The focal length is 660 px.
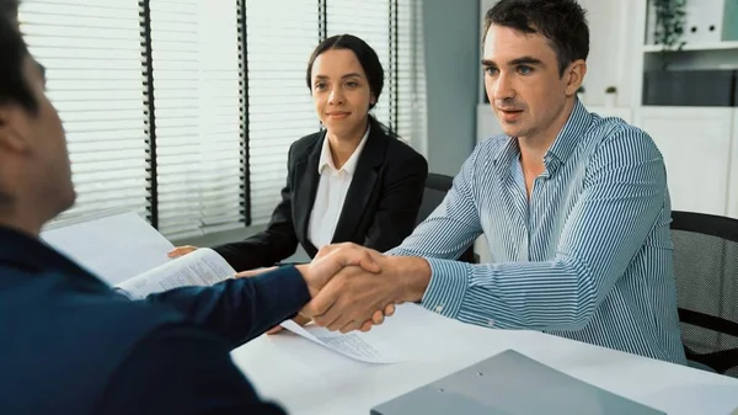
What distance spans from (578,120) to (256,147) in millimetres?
1986

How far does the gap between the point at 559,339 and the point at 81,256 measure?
3.02ft

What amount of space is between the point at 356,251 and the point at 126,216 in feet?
1.80

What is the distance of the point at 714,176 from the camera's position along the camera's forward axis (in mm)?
3018

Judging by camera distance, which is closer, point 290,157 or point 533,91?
point 533,91

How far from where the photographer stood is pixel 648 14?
318 cm

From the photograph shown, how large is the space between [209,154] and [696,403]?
2450 millimetres

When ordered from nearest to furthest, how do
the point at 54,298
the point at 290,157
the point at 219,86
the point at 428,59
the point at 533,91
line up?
the point at 54,298 < the point at 533,91 < the point at 290,157 < the point at 219,86 < the point at 428,59

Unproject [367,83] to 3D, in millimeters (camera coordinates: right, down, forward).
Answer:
(-6, -427, 2256)

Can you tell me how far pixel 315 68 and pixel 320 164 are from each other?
0.34 m

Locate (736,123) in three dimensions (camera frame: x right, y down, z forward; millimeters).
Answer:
(1623, -370, 2898)

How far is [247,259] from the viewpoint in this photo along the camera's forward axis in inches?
78.4

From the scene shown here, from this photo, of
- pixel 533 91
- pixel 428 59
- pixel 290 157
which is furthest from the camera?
pixel 428 59

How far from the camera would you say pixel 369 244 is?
6.66 feet

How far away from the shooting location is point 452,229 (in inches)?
62.6

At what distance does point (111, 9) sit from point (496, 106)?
5.94ft

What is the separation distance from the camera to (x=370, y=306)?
117 centimetres

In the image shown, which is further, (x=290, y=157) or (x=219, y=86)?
(x=219, y=86)

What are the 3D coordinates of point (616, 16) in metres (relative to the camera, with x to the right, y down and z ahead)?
(1.33, -1.02, 3.52)

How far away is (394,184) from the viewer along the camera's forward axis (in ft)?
6.83

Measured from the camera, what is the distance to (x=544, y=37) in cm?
145

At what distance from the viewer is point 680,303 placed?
1475mm
